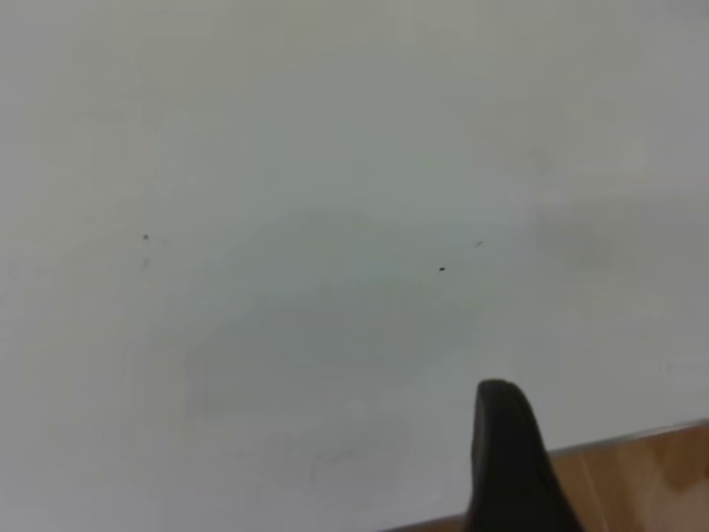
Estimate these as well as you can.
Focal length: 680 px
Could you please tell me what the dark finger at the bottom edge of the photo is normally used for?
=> Gripping objects
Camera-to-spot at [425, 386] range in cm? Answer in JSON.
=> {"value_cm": 43.5}
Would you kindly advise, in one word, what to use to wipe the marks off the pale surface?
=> Cloth
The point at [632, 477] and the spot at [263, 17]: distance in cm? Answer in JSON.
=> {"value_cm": 45.3}
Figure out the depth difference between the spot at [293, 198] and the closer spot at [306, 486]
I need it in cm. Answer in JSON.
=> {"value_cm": 9.0}
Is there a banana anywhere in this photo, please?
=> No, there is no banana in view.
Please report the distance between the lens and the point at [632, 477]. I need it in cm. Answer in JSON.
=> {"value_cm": 41.1}
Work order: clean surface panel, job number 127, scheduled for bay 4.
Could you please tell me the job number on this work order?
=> Job number 127
